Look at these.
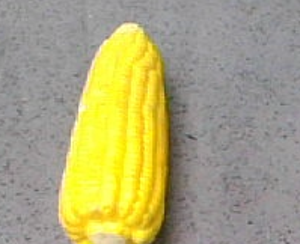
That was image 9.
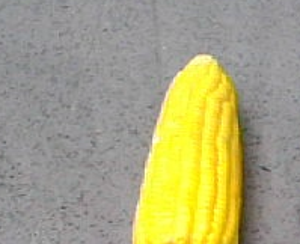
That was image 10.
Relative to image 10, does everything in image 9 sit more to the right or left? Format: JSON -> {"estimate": "left"}
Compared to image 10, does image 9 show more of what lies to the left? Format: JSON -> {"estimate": "no"}
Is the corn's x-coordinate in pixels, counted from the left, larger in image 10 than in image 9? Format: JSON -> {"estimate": "yes"}
